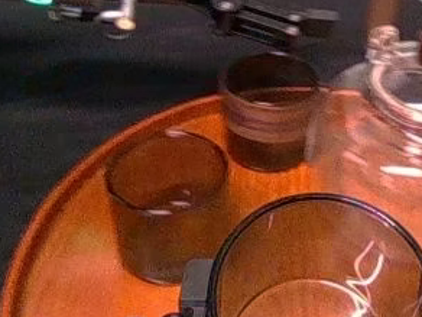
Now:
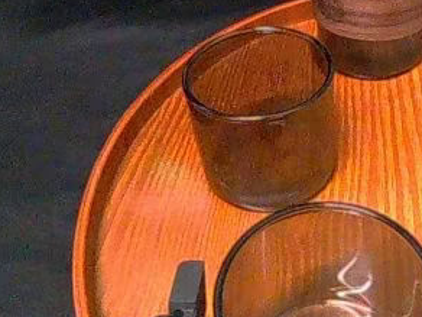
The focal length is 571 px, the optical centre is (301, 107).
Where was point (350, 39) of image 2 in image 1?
[248, 140]
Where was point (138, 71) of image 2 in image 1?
[64, 152]
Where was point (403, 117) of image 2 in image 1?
hidden
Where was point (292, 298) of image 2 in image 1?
out of view
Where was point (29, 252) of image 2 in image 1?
out of view
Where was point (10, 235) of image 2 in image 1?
out of view
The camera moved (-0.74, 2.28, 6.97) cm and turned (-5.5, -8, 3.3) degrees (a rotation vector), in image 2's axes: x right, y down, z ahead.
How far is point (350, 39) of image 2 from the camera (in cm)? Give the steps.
In image 1: (248, 140)
Lens distortion: small
Corrected for the turn = (248, 140) rotated by (5.5, 8, -3.3) degrees = (328, 86)
Shift in y = 86 - 39 = 47 px
Pixels from centre = 86 - 107 = -21 px
Depth = (focal length · move down - pixels from centre · move ahead) / shift = (571 · 2.28 - (-21) · 6.97) / 47 = (1301.88 - (-146.37)) / 47 = 1448.25 / 47 = 30.8 cm
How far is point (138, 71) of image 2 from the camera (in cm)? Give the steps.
In image 1: (64, 152)
Lens distortion: small
Corrected for the turn = (64, 152) rotated by (5.5, 8, -3.3) degrees = (155, 107)
Shift in y = 107 - 71 = 36 px
Pixels from centre = 107 - 107 = 0 px
Depth = (focal length · move down - pixels from centre · move ahead) / shift = (571 · 2.28 - 0 · 6.97) / 36 = (1301.88 - 0) / 36 = 1301.88 / 36 = 36.2 cm
